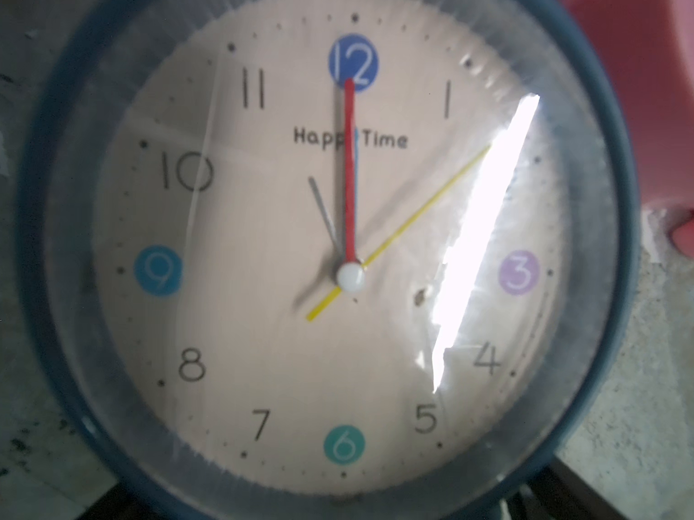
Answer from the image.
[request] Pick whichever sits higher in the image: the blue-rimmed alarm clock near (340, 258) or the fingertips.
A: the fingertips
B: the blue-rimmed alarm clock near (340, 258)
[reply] B: the blue-rimmed alarm clock near (340, 258)
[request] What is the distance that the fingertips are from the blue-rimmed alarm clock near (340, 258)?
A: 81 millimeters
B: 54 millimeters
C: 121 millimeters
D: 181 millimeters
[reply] B: 54 millimeters
